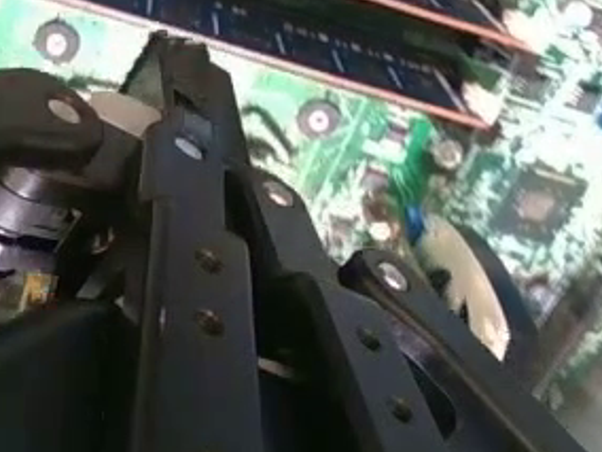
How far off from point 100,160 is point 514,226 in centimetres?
17.7

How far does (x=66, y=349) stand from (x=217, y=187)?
37 millimetres

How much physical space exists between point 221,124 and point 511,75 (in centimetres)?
11.1

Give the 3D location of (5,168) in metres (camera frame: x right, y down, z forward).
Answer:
(-0.036, -0.007, 0.098)

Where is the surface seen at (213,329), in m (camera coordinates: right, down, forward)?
(-0.009, 0.010, 0.084)

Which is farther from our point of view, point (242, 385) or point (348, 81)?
point (348, 81)

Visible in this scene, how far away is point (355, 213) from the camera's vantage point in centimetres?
25.5

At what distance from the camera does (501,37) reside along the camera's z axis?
19.3 centimetres

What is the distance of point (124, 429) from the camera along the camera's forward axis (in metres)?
0.07

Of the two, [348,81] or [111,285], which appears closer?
[111,285]

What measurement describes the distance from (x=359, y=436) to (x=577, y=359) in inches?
9.18

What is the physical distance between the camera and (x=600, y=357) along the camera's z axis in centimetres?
29.8

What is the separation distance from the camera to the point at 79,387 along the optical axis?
0.08m

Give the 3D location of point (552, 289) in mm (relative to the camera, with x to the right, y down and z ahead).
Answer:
(76, 19, 278)

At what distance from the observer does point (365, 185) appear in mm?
249

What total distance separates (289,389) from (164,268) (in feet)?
0.06

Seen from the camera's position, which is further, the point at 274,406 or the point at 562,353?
the point at 562,353

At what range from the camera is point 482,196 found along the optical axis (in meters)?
0.26

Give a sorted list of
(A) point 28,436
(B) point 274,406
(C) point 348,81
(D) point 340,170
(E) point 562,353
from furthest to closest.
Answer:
(E) point 562,353 > (D) point 340,170 > (C) point 348,81 > (B) point 274,406 > (A) point 28,436

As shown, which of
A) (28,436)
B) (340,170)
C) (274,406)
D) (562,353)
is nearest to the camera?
(28,436)

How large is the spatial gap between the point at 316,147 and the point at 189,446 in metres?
0.18

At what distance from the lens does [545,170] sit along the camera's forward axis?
254 millimetres

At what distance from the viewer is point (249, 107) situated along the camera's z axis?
0.755ft
